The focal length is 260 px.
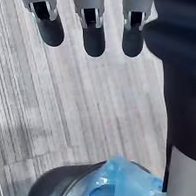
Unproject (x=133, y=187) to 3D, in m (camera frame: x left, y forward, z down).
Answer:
(-0.046, 0.334, 0.113)

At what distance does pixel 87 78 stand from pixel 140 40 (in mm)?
488

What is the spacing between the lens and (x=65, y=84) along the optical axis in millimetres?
629

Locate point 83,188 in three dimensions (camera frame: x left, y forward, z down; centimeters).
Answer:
(1.9, 38.6, 12.8)

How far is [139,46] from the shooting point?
0.171 m

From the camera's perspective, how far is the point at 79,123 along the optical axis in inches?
24.64

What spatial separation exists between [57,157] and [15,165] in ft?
0.268

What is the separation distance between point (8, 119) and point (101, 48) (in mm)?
437

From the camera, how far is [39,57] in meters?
0.618

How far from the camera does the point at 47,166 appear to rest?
59.2 cm

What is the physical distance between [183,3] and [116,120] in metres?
0.614

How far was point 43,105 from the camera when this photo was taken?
605 mm

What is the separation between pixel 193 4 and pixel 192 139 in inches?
1.11

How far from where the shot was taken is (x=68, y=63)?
25.11 inches

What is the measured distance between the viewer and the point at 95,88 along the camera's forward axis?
0.653 m

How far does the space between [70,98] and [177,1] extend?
58.3 centimetres

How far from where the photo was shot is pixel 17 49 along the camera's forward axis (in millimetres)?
605

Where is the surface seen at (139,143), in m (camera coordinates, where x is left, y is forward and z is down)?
(-0.108, 0.674, 0.117)
